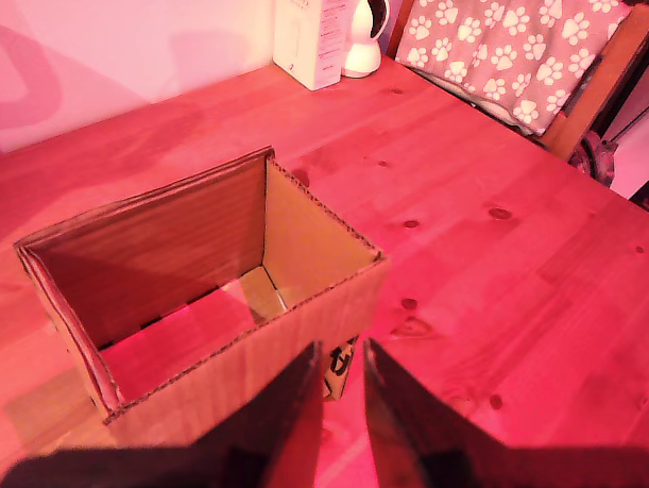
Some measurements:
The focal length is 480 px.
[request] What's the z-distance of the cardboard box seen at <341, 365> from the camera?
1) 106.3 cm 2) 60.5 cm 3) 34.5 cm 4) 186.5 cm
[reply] 3
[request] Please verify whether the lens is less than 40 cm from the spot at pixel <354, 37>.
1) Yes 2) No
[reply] 2
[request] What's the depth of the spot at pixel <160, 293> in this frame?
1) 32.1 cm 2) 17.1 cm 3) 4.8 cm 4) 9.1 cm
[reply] 1
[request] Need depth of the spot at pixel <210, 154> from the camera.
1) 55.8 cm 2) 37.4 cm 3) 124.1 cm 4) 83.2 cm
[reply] 1
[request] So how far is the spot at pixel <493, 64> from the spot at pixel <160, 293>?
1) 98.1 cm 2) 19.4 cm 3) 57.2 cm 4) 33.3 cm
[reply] 3
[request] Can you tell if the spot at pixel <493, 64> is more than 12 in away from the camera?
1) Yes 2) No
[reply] 1
